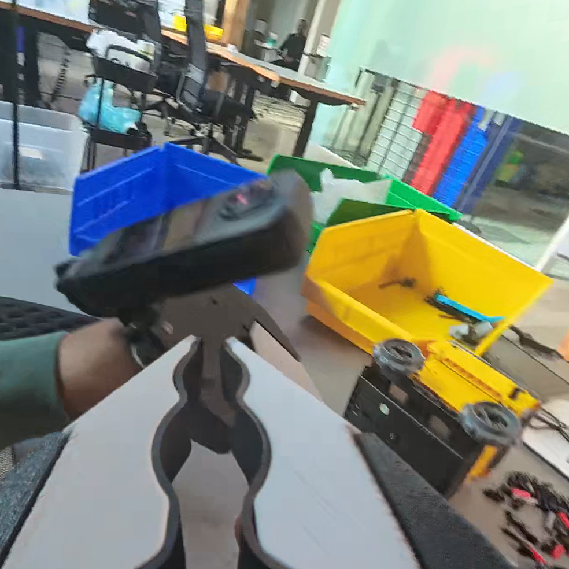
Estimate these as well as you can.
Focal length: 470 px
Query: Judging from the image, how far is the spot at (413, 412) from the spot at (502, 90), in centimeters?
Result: 506.7 centimeters or so.
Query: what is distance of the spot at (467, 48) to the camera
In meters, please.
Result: About 5.115 meters.
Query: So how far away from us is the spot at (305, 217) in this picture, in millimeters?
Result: 193 millimeters.
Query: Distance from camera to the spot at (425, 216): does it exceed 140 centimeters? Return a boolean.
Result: false
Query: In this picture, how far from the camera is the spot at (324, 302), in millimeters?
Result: Somewhere near 564 millimeters.
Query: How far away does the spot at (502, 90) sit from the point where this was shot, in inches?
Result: About 190.1 inches from the camera.
